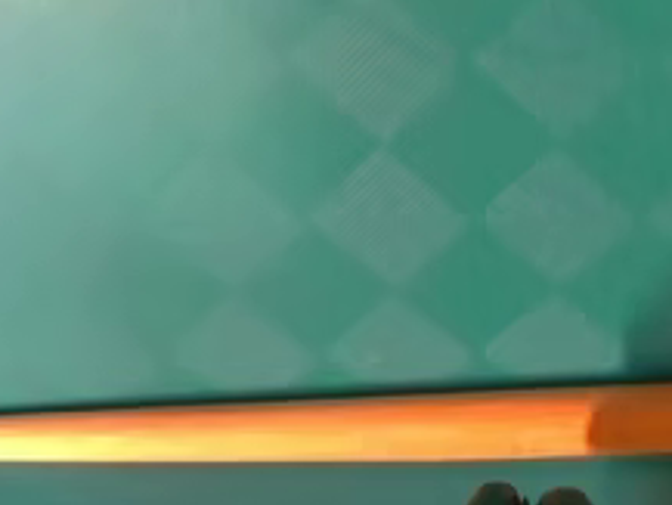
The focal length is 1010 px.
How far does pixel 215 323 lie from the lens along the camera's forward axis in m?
0.119

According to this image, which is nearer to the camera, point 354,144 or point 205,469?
point 354,144

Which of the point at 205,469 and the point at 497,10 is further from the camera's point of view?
the point at 205,469

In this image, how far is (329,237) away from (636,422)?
0.041 metres

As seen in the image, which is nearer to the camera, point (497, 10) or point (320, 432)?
point (497, 10)

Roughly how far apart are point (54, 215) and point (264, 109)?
27mm

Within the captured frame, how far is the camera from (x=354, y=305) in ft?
0.377

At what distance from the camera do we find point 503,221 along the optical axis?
10.6 cm

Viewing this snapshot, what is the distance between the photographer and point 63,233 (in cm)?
11.7

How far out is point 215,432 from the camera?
124 mm

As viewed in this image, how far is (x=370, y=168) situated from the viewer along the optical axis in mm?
106

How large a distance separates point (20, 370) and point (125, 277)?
0.064ft

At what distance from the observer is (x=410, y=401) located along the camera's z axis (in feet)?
0.395

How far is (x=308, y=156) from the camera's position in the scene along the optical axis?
0.107 metres

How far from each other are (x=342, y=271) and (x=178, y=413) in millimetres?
29

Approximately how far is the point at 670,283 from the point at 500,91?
29mm

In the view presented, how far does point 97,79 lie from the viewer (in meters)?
0.106

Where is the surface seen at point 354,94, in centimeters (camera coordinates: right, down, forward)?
(0.2, -1.6, 10.2)

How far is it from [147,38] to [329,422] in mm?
48

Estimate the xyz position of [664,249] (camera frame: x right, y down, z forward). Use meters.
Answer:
(0.035, 0.000, 0.105)

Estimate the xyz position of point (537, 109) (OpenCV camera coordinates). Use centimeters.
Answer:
(2.0, -1.4, 9.9)
